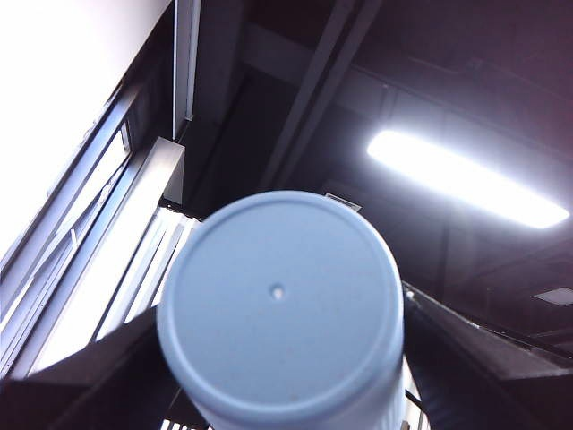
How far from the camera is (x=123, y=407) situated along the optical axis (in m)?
0.088

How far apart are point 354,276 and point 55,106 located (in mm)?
1582

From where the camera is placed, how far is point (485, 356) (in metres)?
0.085

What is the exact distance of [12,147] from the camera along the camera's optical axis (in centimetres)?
124.4

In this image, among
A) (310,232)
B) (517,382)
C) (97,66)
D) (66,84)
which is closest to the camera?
(517,382)

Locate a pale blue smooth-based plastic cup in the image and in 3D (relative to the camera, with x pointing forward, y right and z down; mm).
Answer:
[279,300], at (90, -3, 19)

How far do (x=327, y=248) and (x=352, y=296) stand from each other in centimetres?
1.3

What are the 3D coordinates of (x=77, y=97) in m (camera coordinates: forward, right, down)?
(1.509, -0.796, -0.437)

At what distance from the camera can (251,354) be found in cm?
8.4

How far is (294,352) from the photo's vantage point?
0.274 ft

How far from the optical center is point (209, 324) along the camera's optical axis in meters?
0.088

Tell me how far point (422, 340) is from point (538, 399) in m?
0.042

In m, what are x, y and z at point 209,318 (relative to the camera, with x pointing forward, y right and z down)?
(0.089, -0.018, 0.023)

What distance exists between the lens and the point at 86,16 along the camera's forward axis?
1349mm

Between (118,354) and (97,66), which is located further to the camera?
(97,66)

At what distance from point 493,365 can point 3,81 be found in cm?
134.5

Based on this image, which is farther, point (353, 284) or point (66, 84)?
point (66, 84)

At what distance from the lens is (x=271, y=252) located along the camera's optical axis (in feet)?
0.320
